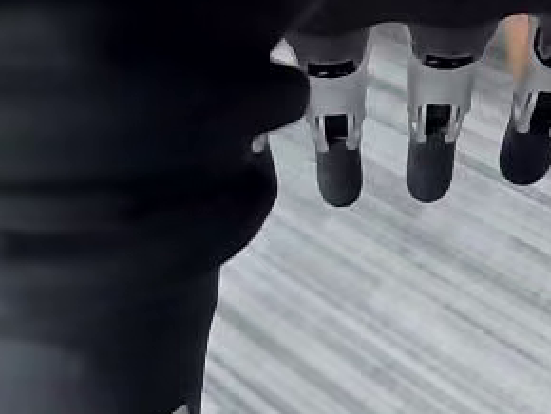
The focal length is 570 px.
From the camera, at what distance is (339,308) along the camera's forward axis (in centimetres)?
63.7

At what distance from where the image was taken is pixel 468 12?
9.5 cm

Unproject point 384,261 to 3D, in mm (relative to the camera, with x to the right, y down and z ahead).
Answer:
(123, 59, 634)

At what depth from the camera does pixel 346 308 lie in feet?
2.077

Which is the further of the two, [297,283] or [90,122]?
[297,283]

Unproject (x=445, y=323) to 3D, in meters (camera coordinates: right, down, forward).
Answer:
(0.179, 0.121, 0.579)

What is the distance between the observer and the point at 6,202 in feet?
0.171

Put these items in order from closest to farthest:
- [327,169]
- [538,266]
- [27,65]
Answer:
[27,65], [327,169], [538,266]

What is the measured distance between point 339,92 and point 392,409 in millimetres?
492

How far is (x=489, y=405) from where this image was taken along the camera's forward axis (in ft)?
1.741

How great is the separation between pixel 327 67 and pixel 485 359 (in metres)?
0.487

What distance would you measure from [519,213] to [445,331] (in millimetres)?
147

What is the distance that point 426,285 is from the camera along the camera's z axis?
1.979ft

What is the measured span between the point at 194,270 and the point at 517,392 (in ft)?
1.810

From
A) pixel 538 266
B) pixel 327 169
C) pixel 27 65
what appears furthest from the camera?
pixel 538 266

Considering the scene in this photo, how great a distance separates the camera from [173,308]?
0.062 m

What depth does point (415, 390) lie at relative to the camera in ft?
1.862

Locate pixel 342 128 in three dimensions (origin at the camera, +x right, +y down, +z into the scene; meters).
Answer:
(0.020, -0.022, 0.168)

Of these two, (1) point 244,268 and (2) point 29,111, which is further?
(1) point 244,268

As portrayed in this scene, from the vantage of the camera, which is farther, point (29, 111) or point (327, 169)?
point (327, 169)

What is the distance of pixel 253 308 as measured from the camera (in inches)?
26.94

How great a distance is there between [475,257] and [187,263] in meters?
0.577

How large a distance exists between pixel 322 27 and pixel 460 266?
0.538 m
